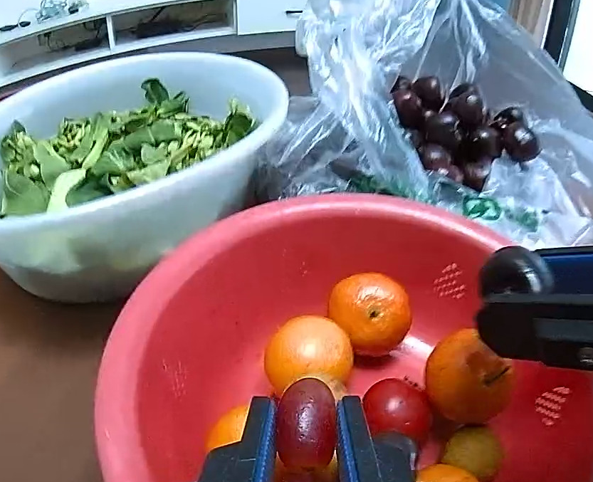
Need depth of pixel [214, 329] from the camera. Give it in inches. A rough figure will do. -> approx. 7 in
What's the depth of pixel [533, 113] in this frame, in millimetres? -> approx. 314 mm
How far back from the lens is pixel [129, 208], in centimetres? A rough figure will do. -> approx. 17 cm
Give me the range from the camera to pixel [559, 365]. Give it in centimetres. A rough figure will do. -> approx. 9 cm
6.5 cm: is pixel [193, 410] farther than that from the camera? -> yes
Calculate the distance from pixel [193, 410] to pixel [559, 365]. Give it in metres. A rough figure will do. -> approx. 0.13 m
